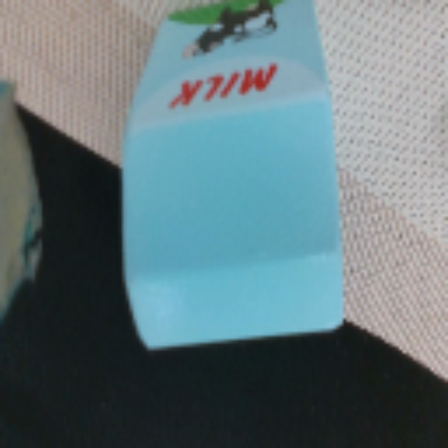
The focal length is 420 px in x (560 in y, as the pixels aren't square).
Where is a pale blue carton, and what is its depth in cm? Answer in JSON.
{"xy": [236, 201], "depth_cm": 8.6}
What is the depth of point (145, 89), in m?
0.097
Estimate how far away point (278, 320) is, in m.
0.091
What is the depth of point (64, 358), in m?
0.178
